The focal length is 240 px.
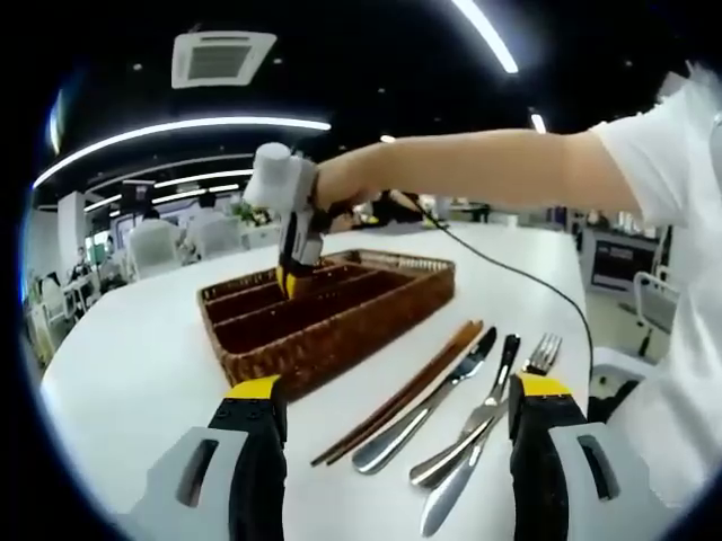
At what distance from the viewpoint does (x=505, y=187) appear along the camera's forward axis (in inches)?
8.17

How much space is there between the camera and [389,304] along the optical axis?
250mm

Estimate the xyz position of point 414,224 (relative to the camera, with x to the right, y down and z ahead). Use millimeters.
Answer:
(156, -313, 1356)

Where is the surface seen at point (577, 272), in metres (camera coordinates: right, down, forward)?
(0.472, -0.017, 0.459)

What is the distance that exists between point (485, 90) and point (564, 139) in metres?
3.430

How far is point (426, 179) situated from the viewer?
9.04 inches

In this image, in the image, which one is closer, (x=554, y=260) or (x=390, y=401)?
(x=390, y=401)

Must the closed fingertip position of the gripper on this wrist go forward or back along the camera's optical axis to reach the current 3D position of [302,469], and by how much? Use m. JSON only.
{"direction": "back", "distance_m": 0.022}

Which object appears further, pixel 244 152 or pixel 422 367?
pixel 244 152

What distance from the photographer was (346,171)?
9.38 inches

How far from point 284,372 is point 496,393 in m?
0.168

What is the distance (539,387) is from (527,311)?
250 millimetres

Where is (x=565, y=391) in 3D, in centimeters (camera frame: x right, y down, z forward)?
(7.8, 4.9, 7.4)

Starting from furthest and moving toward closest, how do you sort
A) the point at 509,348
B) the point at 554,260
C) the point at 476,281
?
the point at 554,260 > the point at 476,281 > the point at 509,348

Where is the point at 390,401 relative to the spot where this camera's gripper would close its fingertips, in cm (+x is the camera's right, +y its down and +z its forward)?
(0.5, 4.2, 3.9)

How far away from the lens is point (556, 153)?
171 millimetres

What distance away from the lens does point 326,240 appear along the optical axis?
1011 millimetres

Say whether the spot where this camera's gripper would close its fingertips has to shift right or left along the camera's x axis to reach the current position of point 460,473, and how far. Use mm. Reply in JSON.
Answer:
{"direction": "right", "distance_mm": 45}

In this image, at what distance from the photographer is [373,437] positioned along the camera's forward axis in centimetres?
13.1

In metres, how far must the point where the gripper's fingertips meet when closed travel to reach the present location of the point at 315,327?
0.082

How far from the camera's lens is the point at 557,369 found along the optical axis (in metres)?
0.173

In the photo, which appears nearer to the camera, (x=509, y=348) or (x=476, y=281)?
(x=509, y=348)

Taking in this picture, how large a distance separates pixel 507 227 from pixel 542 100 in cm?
274.6

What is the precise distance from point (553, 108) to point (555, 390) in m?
4.217

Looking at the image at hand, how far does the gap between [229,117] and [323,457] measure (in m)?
3.763

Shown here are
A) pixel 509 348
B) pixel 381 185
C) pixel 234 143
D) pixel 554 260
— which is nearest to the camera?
pixel 509 348

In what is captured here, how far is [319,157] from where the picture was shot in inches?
151.12
